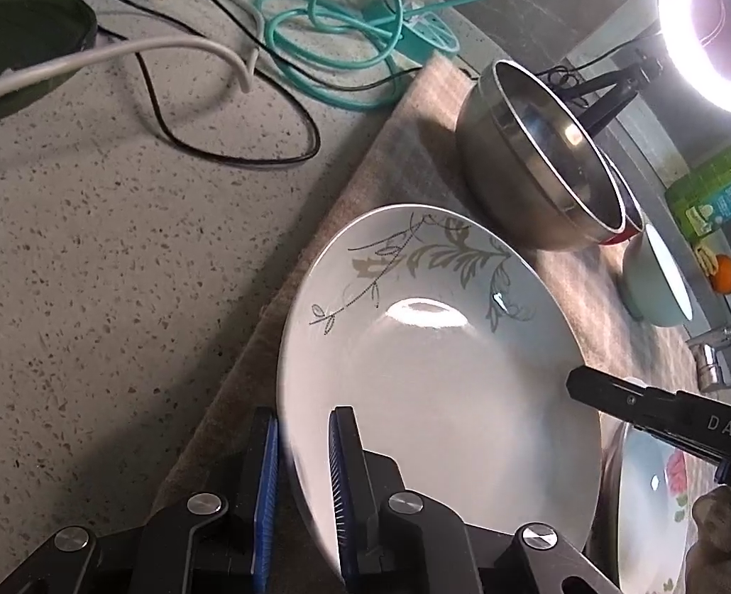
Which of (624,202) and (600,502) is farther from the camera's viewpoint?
(624,202)

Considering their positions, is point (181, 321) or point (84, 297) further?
point (181, 321)

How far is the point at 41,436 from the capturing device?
12.7 centimetres

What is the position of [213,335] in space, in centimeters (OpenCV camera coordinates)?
(-6.7, 1.7, 18.5)

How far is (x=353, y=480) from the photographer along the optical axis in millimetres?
88

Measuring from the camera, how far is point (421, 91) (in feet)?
1.016

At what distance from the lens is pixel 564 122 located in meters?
0.315

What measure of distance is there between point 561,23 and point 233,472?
58.7 cm

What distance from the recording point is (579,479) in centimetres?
19.1

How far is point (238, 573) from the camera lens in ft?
0.207

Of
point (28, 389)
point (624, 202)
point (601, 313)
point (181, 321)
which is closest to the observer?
point (28, 389)

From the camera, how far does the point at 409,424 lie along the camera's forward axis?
0.174 m

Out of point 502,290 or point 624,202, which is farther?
point 624,202

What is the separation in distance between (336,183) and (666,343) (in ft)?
1.548

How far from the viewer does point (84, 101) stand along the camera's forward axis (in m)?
0.190

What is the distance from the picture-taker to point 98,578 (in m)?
0.055

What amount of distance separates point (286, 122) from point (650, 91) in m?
0.633

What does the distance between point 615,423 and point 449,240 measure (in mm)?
177

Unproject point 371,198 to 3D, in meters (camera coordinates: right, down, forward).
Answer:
(0.004, -0.052, 0.229)

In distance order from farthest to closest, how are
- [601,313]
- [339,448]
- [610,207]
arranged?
1. [601,313]
2. [610,207]
3. [339,448]

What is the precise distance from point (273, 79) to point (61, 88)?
0.484 feet

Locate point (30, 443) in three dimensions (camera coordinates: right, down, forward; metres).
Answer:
(-0.125, 0.056, 0.123)

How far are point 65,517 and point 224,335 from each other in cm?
10.7
